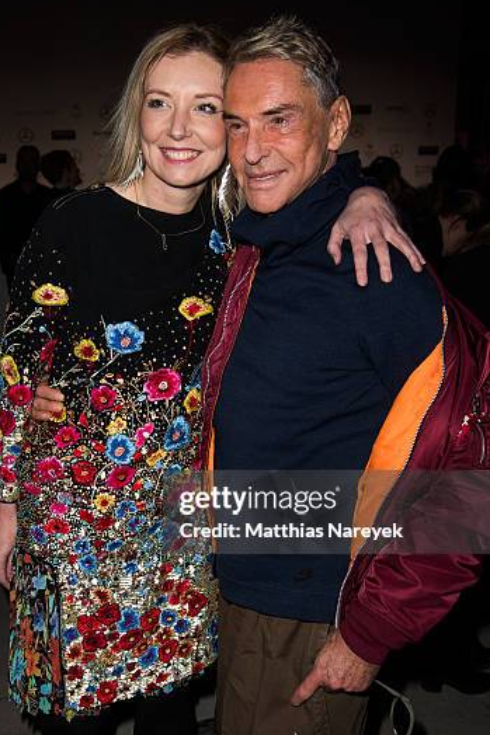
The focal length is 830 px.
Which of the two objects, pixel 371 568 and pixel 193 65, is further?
pixel 193 65

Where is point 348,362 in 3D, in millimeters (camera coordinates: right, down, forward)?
(173, -8, 1383)

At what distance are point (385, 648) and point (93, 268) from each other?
876 millimetres

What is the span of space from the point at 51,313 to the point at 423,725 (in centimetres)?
170

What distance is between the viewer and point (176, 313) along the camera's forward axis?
1637 millimetres

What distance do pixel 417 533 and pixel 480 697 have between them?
1.56 m

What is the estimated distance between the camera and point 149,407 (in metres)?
1.60

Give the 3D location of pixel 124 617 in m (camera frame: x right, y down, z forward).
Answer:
(-0.25, 0.51, 1.69)

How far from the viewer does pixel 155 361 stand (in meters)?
1.61

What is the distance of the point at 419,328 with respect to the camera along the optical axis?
1.30 metres

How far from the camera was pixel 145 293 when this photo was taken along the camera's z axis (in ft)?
5.30

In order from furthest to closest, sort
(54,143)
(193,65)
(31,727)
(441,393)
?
(54,143)
(31,727)
(193,65)
(441,393)

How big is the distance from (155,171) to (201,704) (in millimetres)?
1680

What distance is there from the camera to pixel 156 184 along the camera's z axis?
1.67 meters

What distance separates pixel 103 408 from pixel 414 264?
0.64m

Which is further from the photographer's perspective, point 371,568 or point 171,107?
point 171,107

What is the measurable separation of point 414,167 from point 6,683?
20.1ft

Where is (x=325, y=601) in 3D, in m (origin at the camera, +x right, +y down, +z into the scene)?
(0.14, 0.42, 1.47)

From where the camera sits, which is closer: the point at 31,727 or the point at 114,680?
the point at 114,680

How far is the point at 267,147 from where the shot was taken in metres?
1.45

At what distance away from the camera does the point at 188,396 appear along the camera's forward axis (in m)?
1.65

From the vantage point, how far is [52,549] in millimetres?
1640

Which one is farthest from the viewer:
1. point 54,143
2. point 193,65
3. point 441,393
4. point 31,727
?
point 54,143
